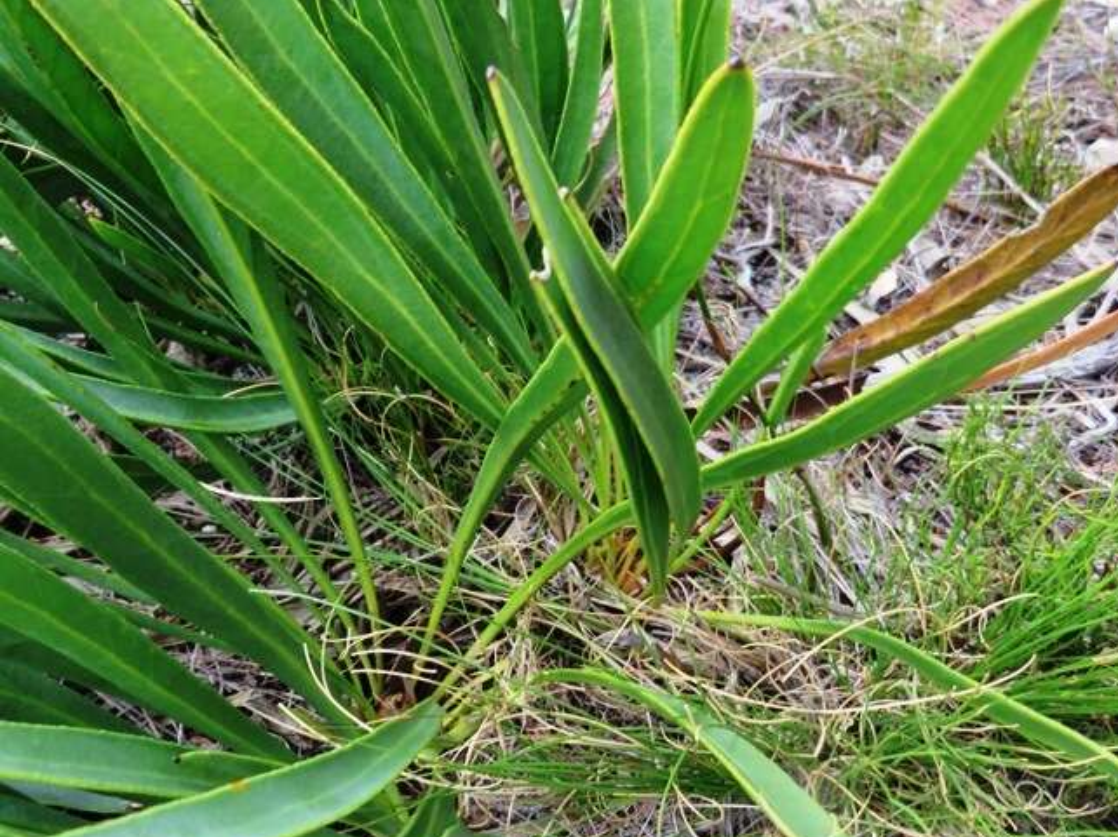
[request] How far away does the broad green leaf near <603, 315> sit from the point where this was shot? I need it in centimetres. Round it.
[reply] Roughly 41 centimeters from the viewpoint.
